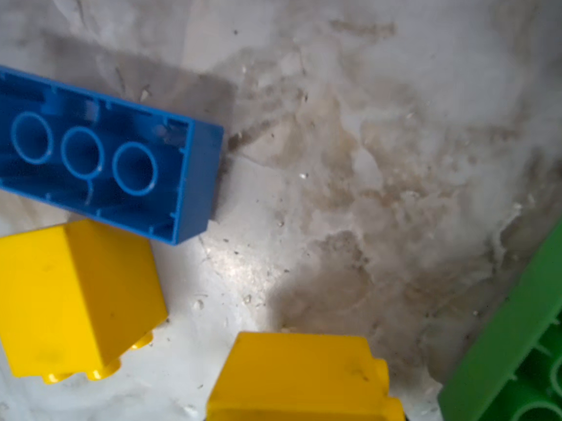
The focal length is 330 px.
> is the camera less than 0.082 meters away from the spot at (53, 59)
no
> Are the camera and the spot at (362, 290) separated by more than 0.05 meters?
yes
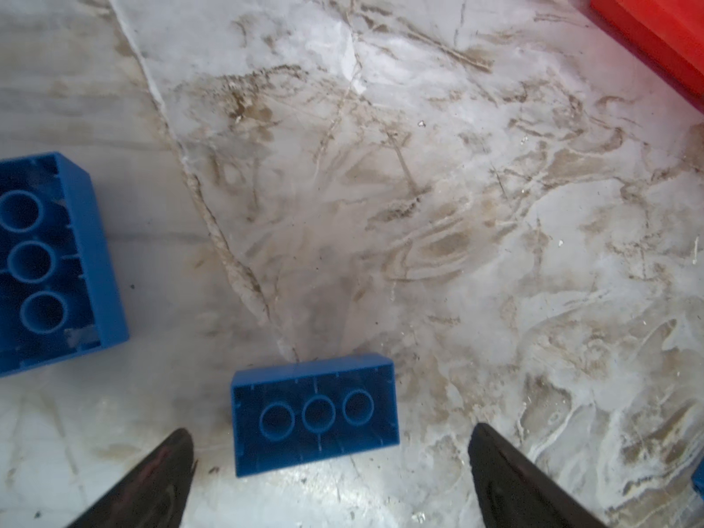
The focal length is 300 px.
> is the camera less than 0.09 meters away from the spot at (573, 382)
no
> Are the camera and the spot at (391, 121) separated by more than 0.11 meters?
yes
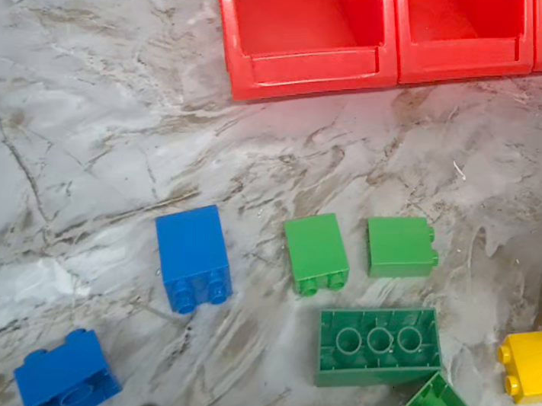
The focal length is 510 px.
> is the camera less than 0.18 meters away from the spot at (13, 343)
no
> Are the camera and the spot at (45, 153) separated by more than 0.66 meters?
no
